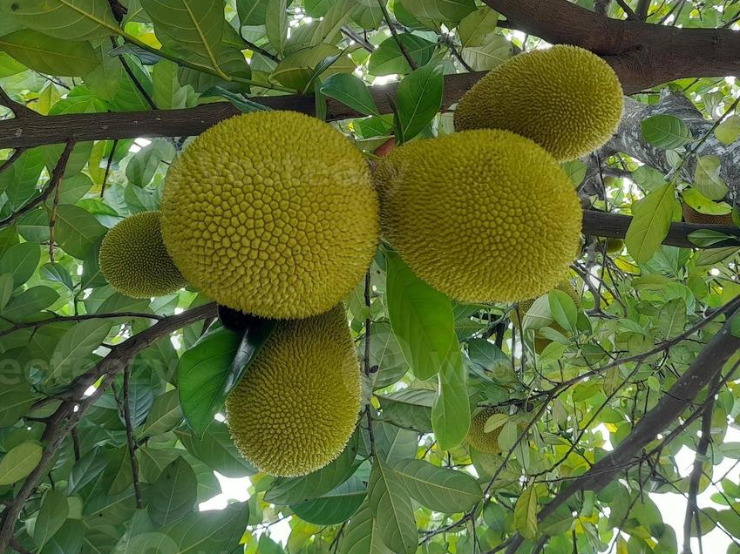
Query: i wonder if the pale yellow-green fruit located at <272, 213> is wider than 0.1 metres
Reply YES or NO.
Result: YES.
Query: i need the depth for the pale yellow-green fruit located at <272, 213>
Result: 71.8 centimetres.
